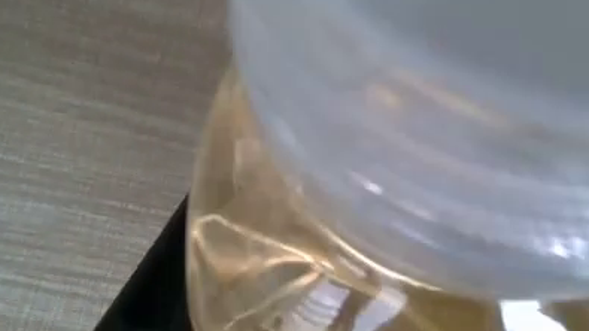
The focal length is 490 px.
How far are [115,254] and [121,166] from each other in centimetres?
3.4

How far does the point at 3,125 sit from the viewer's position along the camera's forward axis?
189 millimetres

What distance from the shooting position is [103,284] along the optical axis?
0.175 m

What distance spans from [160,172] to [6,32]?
83 mm

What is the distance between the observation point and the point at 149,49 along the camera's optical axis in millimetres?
209

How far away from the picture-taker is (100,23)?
209 mm

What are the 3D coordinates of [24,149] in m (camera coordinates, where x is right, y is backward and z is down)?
(-0.100, -0.188, -0.005)

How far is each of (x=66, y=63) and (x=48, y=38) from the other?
0.013 meters

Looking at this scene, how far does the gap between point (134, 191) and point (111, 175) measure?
0.036ft

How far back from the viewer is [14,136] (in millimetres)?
189

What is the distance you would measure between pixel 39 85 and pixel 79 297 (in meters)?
0.084

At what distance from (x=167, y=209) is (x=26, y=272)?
5.2cm

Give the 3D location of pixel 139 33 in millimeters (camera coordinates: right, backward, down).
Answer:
(-64, -210, -54)

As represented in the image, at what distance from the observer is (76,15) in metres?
0.209

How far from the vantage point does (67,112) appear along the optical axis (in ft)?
0.639

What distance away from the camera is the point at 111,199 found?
0.186 metres

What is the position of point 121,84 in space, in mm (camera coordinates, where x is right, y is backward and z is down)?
(-69, -202, -32)

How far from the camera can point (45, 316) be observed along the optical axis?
0.169 meters
